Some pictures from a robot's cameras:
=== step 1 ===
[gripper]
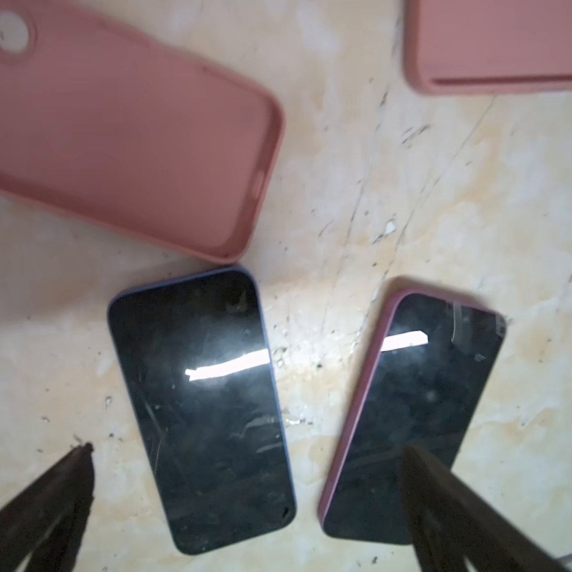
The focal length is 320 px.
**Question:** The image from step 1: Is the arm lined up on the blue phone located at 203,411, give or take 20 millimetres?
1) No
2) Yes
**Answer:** 1

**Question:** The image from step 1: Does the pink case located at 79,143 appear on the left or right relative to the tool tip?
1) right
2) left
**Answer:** 2

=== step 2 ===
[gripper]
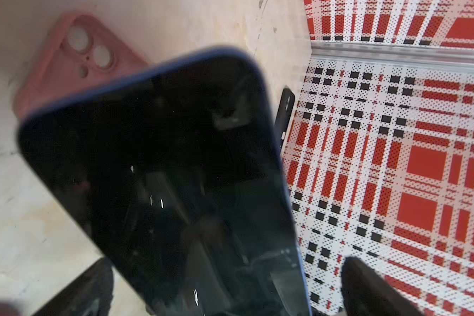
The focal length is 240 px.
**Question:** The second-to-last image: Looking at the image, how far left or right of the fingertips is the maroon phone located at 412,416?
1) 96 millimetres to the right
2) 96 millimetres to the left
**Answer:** 1

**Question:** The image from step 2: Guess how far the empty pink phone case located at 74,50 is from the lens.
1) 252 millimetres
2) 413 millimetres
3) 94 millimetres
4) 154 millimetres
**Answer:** 4

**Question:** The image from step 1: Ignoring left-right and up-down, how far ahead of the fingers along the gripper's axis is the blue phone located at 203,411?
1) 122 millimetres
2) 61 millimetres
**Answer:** 2

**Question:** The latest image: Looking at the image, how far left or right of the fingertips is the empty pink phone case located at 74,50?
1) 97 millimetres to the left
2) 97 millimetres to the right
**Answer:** 1

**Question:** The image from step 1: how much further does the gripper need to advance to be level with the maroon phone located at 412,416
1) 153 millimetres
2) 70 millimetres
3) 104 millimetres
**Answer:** 2

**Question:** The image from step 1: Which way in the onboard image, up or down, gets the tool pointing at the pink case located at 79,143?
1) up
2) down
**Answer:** 1

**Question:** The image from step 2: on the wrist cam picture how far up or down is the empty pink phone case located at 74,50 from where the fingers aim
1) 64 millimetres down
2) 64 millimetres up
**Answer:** 2

